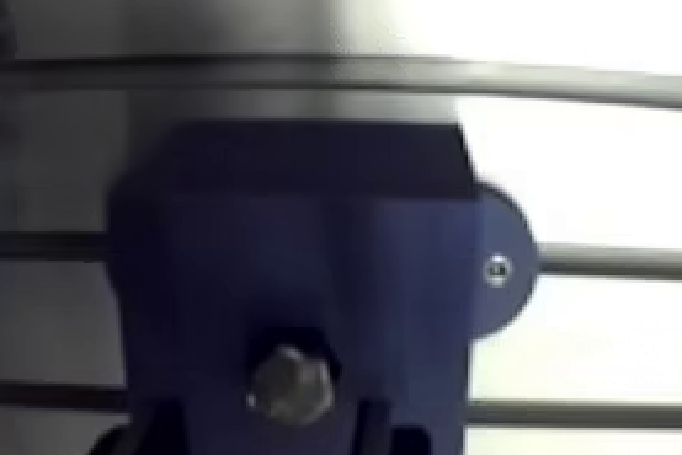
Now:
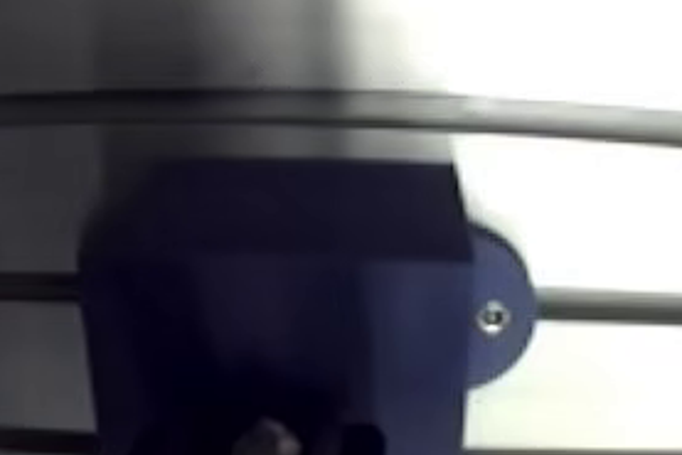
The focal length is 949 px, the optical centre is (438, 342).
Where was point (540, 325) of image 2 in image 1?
[542, 279]
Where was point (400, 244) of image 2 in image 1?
[412, 187]
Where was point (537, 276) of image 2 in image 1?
[539, 232]
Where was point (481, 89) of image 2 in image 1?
[484, 56]
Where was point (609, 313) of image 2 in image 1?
[609, 270]
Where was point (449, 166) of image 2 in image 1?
[455, 126]
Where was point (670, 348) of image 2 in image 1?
[668, 303]
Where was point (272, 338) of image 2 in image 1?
[292, 273]
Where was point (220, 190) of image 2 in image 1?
[242, 145]
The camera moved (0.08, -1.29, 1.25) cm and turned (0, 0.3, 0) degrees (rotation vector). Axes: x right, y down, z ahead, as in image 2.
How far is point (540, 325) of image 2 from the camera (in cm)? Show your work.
In image 1: (542, 279)
Lens distortion: small
Corrected for the turn = (542, 279) rotated by (0, -0.3, 0) degrees = (537, 279)
Shift in y = 279 - 325 = -46 px
Pixels from centre = 279 - 342 = -63 px
Depth = (focal length * move down - pixels from centre * move ahead) / shift = (949 * (-1.29) - (-63) * 1.25) / (-46) = (-1224.21 - (-78.75)) / (-46) = -1145.46 / (-46) = 24.9 cm
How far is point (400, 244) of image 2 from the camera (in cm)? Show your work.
In image 1: (412, 187)
Lens distortion: small
Corrected for the turn = (412, 187) rotated by (0, -0.3, 0) degrees = (407, 187)
Shift in y = 187 - 244 = -57 px
Pixels from centre = 187 - 342 = -155 px
Depth = (focal length * move down - pixels from centre * move ahead) / shift = (949 * (-1.29) - (-155) * 1.25) / (-57) = (-1224.21 - (-193.75)) / (-57) = -1030.46 / (-57) = 18.1 cm
